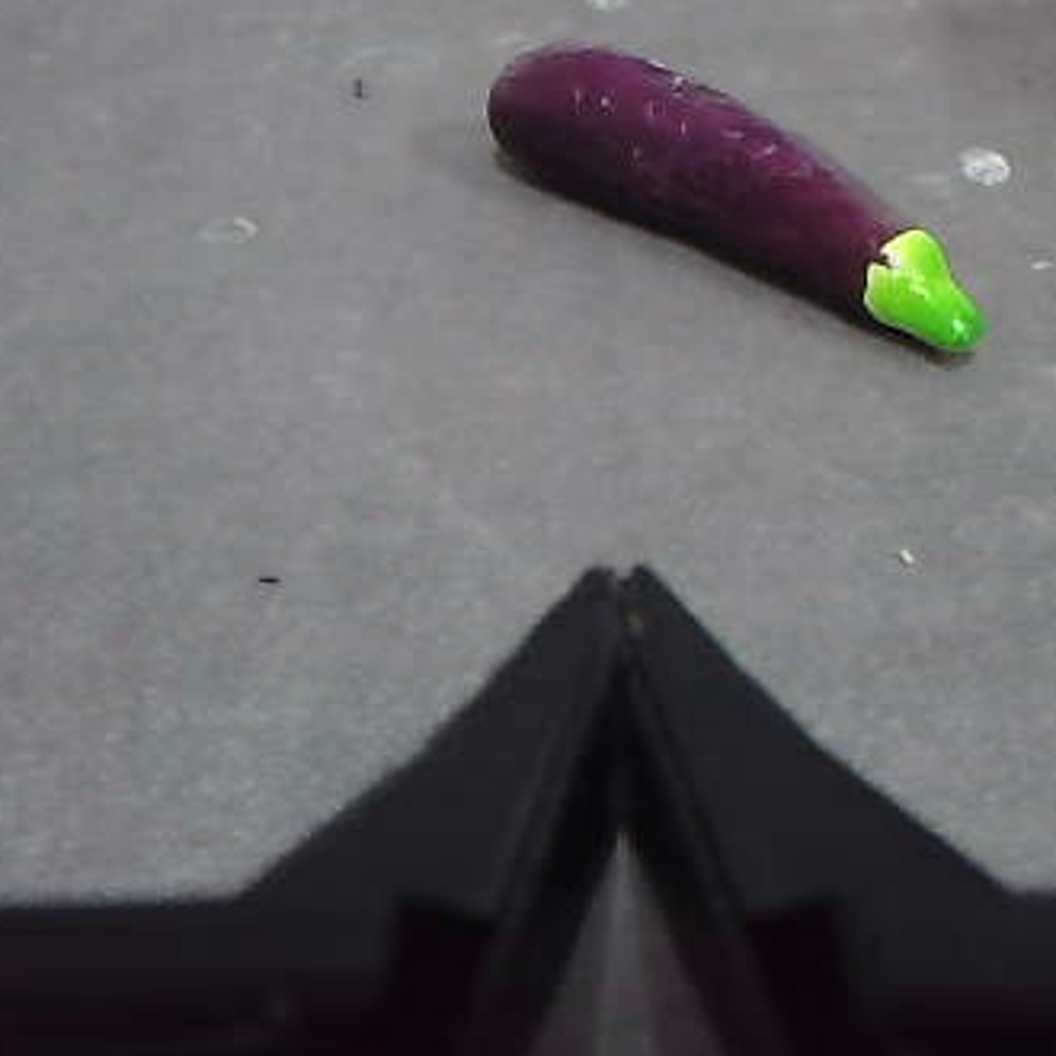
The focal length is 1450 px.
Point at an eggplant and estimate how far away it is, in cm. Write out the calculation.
Pixel: (638, 142)
Opposite edges: (719, 255), (773, 125)
Apparent size = sqrt((773 - 719)^2 + (255 - 125)^2) = 141 px
True size ≈ 3.9 cm
Distance = focal length * true size / apparent size = 1450 * 3.9 / 141 = 40.1 cm
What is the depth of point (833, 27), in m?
0.558
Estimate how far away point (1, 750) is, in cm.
26.6
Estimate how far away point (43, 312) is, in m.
0.385
